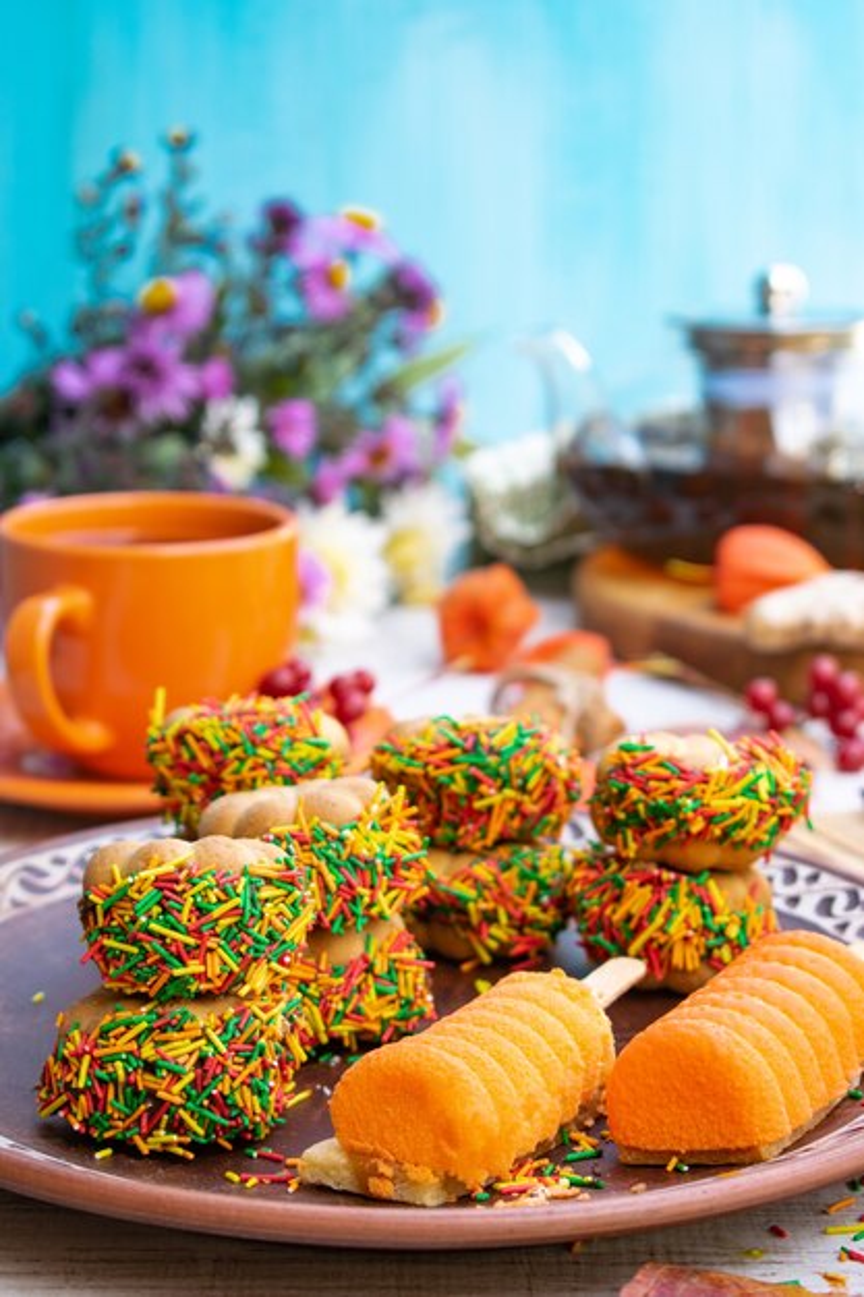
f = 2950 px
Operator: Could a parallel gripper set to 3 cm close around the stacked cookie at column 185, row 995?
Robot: no
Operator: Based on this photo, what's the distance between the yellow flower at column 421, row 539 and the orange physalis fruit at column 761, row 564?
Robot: approx. 15.6 cm
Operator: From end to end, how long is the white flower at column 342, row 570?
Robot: approx. 4.7 cm
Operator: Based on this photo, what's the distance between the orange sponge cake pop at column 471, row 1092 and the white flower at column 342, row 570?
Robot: approx. 46.4 cm
